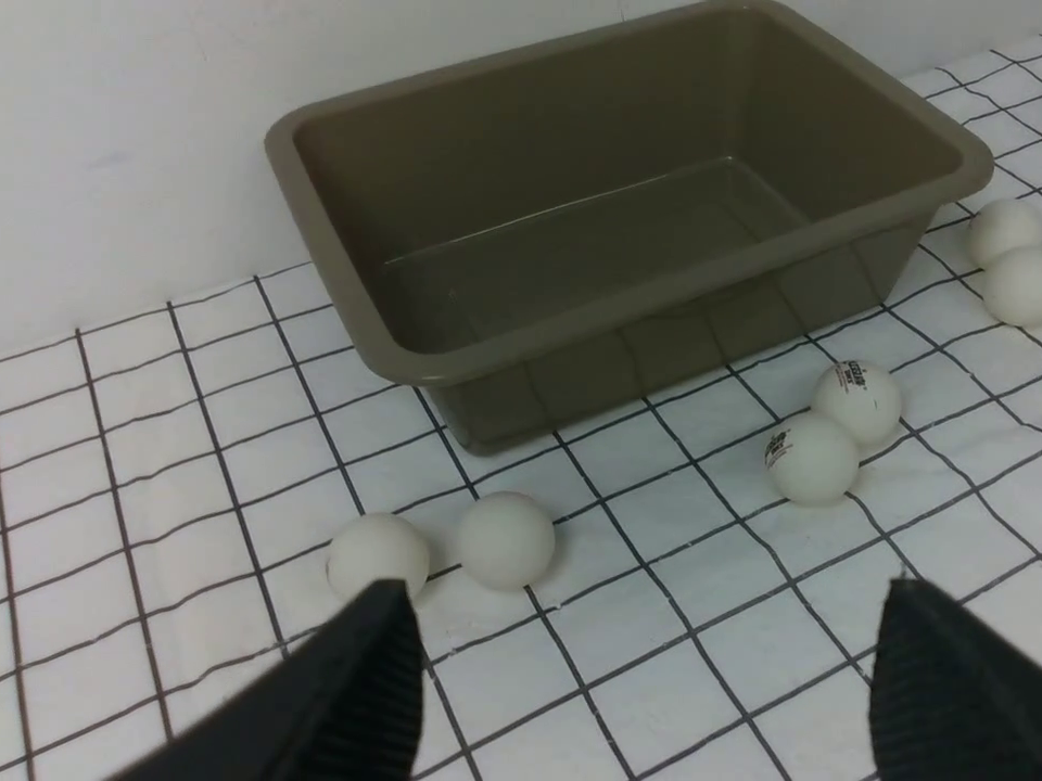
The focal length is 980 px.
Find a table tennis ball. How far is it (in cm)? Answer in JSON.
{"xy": [812, 448], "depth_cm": 40.7}
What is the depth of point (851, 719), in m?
0.359
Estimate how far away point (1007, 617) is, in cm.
38.6
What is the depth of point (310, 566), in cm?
41.6
